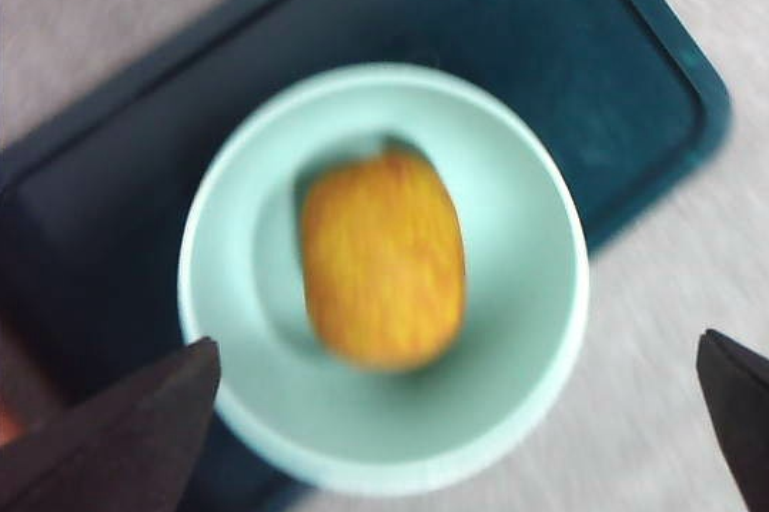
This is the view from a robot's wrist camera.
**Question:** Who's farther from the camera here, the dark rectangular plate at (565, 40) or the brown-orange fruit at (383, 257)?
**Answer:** the dark rectangular plate

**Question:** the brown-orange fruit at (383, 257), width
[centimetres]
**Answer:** 5.3 centimetres

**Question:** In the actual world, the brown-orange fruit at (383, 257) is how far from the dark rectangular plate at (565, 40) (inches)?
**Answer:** 4.8 inches

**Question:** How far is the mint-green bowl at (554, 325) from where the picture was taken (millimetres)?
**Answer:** 213 millimetres

